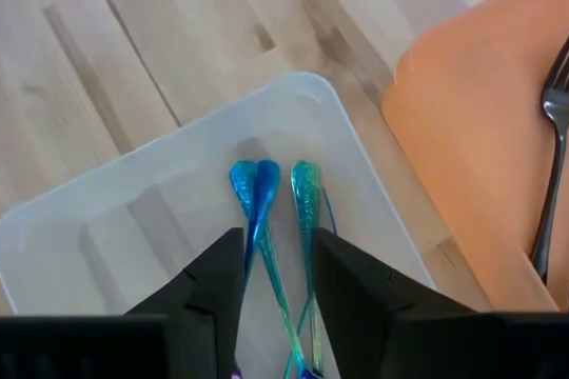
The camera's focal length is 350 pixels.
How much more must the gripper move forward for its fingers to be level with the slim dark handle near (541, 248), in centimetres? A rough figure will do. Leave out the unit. 10
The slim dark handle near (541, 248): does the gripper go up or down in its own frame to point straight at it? down
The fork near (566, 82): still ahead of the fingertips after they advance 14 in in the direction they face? No.
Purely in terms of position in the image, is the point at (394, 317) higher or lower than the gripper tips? Lower.
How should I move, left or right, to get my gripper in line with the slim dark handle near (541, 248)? right
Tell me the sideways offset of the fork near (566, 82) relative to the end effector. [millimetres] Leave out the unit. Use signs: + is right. 199
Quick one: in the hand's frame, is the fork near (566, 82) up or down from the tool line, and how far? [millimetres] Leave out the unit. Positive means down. -41
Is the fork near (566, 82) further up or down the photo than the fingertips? Up.
